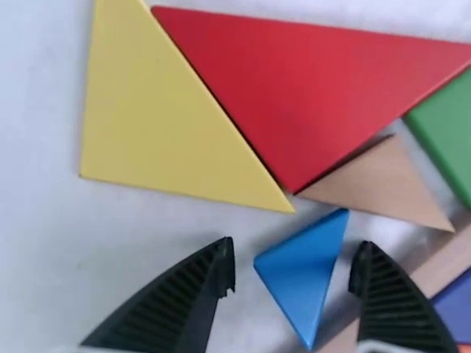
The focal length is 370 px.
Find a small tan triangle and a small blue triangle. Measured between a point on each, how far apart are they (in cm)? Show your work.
Small tan triangle: pixel (377, 186), depth: about 10.5 cm
Small blue triangle: pixel (308, 267), depth: about 11.2 cm
Offset across the image: about 3.1 cm
Depth offset = 11.2 - 10.5 = 0.7 cm
Total distance = sqrt(offset across the image^2 + depth offset^2) = sqrt(3.1^2 + 0.7^2) = 3.2 cm
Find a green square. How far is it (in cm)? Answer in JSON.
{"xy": [467, 133], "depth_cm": 10.1}
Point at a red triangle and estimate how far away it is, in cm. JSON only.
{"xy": [312, 85], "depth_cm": 10.2}
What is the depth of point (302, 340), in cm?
11.7
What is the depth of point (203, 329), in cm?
10.1
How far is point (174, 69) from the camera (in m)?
0.104
